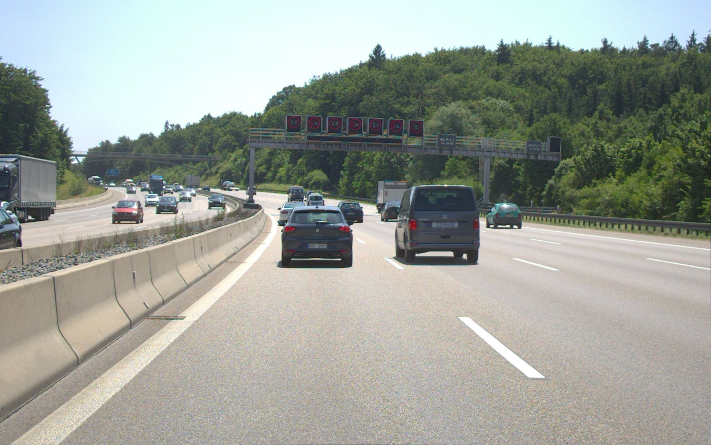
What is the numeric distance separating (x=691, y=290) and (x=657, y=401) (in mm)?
12617

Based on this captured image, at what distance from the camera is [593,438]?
27.0 ft

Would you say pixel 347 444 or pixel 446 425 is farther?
pixel 446 425

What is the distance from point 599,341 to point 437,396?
4.54 metres

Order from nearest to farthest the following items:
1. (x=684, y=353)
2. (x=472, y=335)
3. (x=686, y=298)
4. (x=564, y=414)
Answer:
(x=564, y=414)
(x=684, y=353)
(x=472, y=335)
(x=686, y=298)

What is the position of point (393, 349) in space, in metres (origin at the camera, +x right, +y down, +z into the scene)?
(0.42, 1.35, 13.10)

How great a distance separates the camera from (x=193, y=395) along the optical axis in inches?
391

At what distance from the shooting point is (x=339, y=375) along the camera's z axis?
36.7 ft

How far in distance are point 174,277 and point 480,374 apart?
31.8 feet

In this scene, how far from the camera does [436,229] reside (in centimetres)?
3036

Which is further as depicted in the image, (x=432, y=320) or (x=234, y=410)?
(x=432, y=320)

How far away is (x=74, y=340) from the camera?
11470 millimetres

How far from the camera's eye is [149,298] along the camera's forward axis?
16.5 meters

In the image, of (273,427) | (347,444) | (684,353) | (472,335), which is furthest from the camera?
(472,335)

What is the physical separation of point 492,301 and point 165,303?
16.5ft

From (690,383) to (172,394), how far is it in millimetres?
4368

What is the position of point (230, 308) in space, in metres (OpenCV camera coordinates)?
(-1.74, 1.27, 17.92)

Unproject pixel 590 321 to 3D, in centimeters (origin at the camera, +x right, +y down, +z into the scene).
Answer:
(305, 132, 1629)

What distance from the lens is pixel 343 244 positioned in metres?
28.2

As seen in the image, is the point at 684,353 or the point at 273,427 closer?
the point at 273,427

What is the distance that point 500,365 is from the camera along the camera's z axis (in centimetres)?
1185

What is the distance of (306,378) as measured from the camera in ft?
36.1

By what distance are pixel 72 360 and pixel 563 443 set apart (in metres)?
4.76
